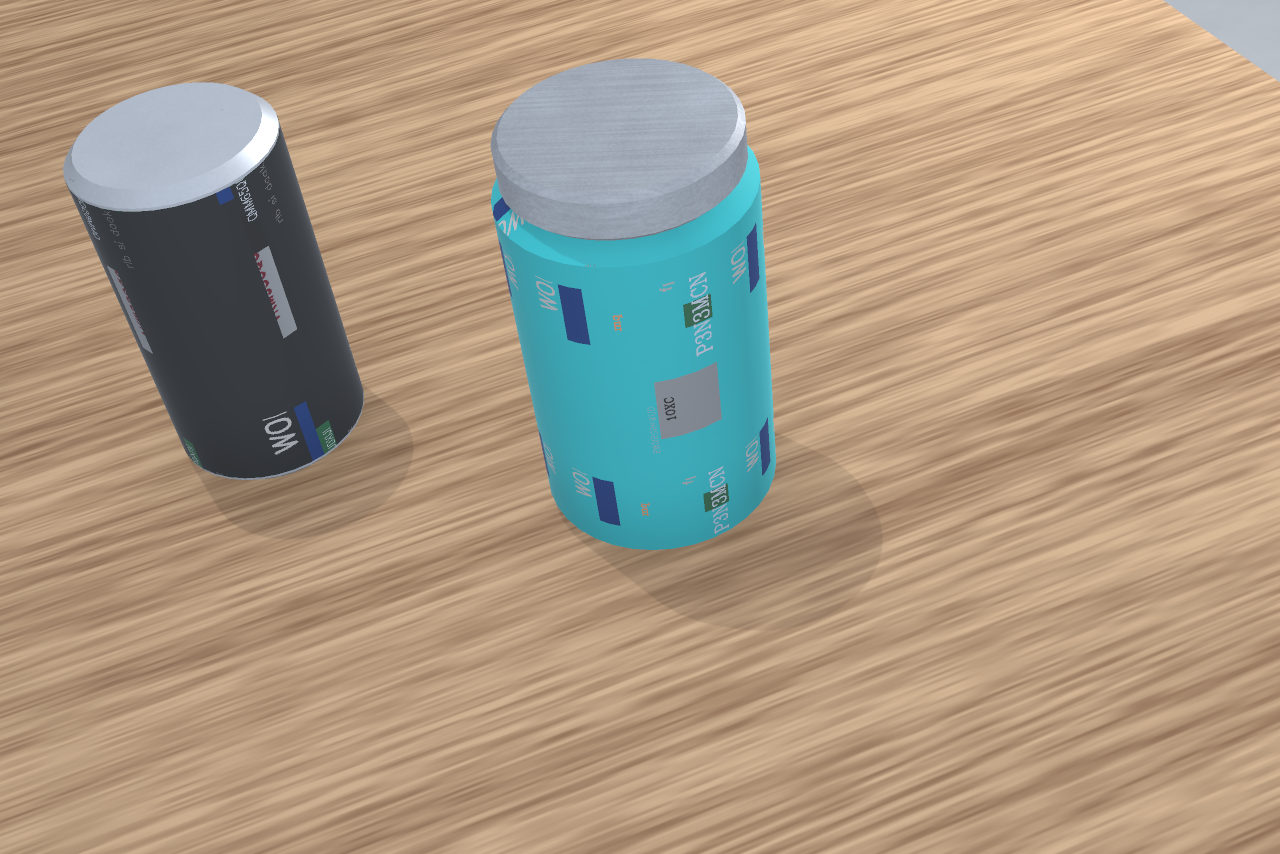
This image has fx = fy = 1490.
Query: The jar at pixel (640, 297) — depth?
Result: 0.397 m
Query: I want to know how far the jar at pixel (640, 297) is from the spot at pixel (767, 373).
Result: 0.070 m
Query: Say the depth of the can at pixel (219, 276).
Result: 0.453 m
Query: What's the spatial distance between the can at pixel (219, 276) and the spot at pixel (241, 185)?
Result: 0.030 m
